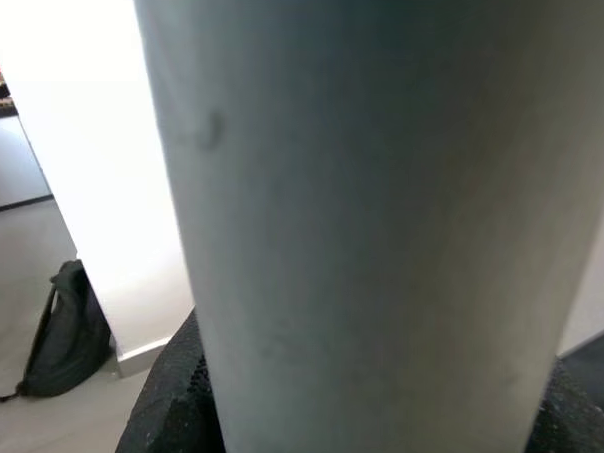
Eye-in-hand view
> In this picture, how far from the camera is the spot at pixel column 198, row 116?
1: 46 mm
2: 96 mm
1
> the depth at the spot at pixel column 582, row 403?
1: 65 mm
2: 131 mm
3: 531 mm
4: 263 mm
1
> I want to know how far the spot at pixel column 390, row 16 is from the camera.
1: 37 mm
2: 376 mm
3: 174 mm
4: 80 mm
1
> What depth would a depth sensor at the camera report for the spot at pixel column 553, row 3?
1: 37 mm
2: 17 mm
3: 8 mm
1
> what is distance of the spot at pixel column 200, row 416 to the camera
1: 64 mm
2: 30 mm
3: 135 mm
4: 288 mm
1
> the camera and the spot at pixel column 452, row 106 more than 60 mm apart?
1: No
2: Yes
1
